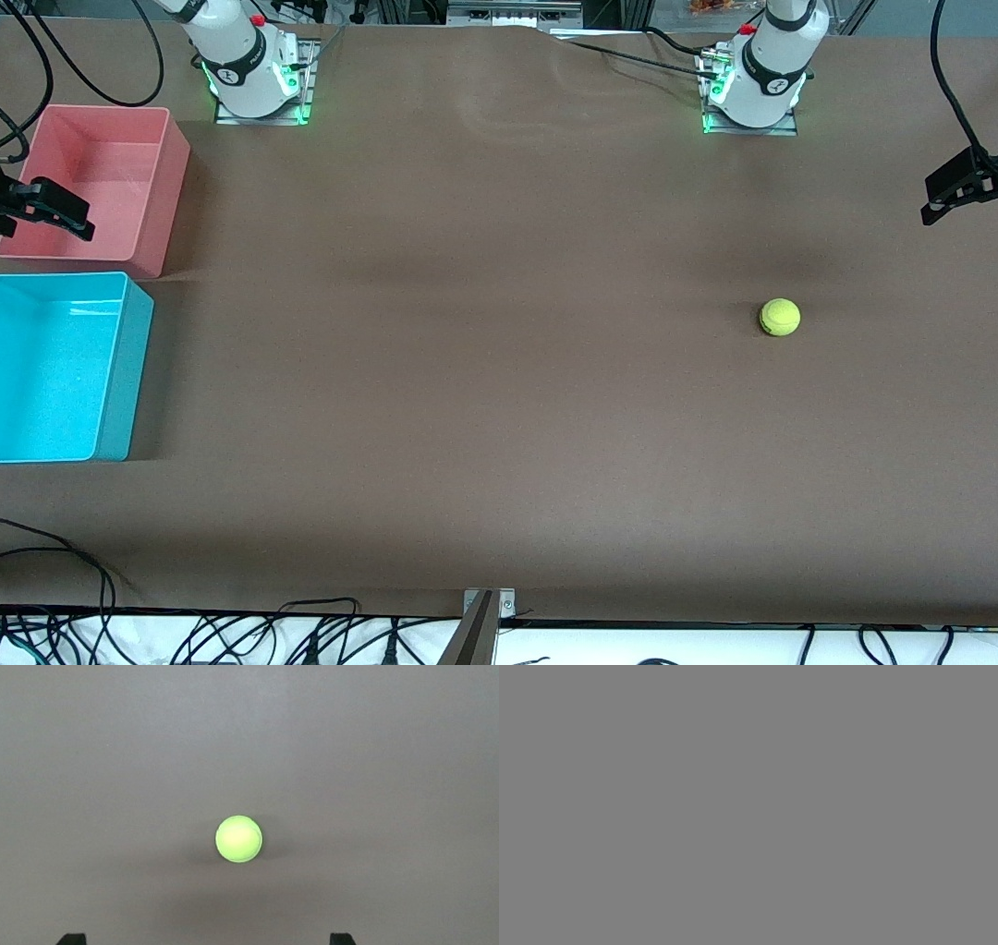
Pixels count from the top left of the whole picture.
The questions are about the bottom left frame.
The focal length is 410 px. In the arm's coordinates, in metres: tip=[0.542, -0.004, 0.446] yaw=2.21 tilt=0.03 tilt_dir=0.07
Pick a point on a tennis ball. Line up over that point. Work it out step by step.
Tennis ball: pixel (239, 840)
Spot straight below the gripper: (233, 796)
Error right in the image ≈ 0.008 m
Error up in the image ≈ -0.053 m
Image right, in the arm's axes = (cos(yaw), sin(yaw)) = (cos(2.21), sin(2.21)) = (-0.597, 0.803)
Image up, in the arm's axes = (-sin(yaw), cos(yaw)) = (-0.803, -0.597)
Move = error right * image right + error up * image up = 0.008 * (-0.597, 0.803) + (-0.053) * (-0.803, -0.597) = (0.038, 0.038) m
Target = tip + move = (0.542, -0.004) + (0.038, 0.038) = (0.580, 0.034) m
Distance to move = sqrt(0.038^2 + 0.038^2) = 0.054 m
Lined up before the move (within 0.02 m)? 0.054 >= 0.02, so no
